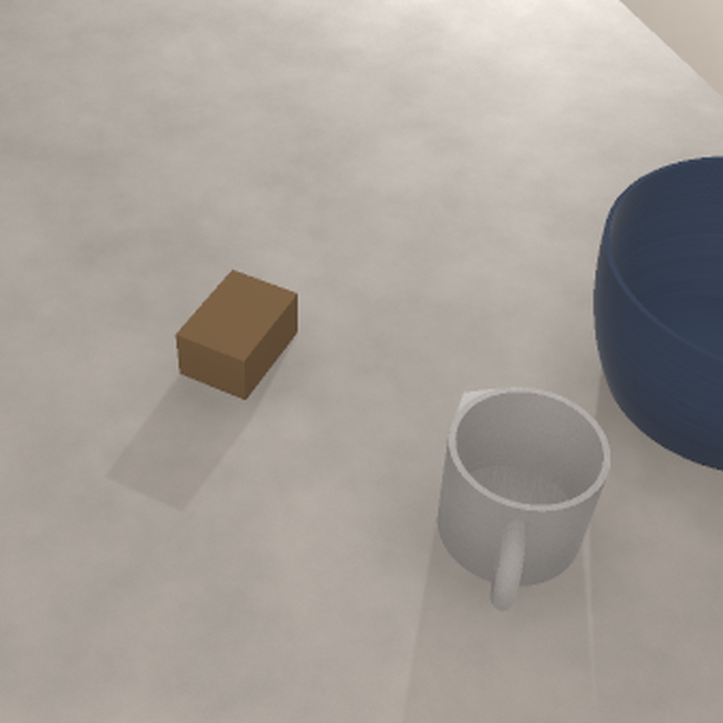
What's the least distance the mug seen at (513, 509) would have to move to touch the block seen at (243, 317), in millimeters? 117 millimetres.
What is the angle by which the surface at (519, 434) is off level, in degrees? 89 deg.
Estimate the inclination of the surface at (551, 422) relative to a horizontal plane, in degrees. 90 deg.
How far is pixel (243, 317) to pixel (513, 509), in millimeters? 191 millimetres.
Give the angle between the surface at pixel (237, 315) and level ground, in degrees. 0 deg.
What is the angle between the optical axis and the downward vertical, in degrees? 44 deg.
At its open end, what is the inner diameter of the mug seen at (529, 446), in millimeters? 65 millimetres.
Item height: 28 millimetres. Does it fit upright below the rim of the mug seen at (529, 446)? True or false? True.
